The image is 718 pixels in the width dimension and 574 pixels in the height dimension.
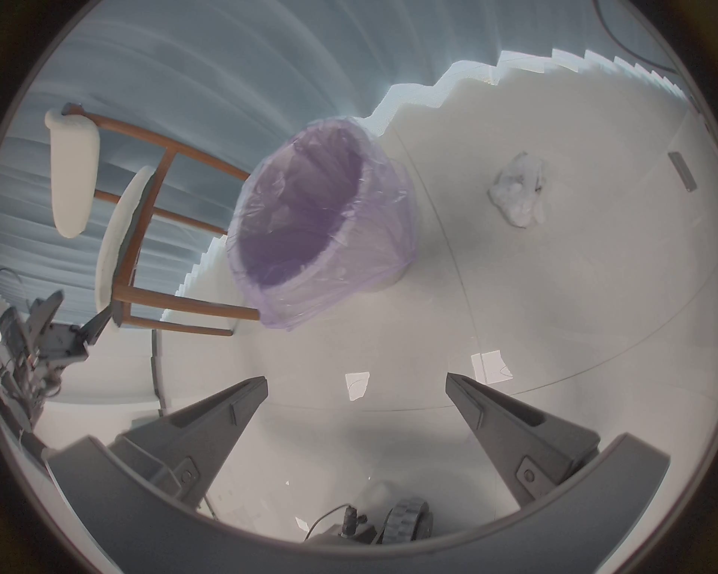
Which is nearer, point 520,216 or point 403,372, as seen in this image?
point 520,216

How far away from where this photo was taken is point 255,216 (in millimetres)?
269

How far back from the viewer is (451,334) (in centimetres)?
31.6

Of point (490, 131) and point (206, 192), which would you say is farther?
point (206, 192)

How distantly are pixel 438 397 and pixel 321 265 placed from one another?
0.317 m

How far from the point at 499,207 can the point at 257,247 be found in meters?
0.420

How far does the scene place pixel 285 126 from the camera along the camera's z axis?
423 millimetres

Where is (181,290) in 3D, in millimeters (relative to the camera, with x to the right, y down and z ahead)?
(-1346, 20, 1157)

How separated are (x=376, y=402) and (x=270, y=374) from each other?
0.358m

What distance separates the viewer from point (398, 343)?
1.188 feet

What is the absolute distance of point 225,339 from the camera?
720mm

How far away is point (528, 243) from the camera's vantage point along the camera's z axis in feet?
0.863

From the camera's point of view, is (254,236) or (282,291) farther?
(254,236)

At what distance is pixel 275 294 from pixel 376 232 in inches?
4.82

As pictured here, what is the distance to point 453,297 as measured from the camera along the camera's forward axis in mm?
323

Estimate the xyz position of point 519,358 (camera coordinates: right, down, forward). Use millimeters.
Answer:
(269, 118, 250)

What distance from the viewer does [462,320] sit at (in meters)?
0.309

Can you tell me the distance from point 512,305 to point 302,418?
55.8cm

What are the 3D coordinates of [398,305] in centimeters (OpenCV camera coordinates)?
(8.1, 3.5, 37.3)

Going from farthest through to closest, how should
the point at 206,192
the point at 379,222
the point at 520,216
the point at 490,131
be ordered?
the point at 206,192 > the point at 490,131 > the point at 520,216 > the point at 379,222

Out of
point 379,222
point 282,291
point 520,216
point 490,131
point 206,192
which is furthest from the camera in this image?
point 206,192

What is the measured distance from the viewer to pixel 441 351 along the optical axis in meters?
0.320

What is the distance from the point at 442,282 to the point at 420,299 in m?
0.052
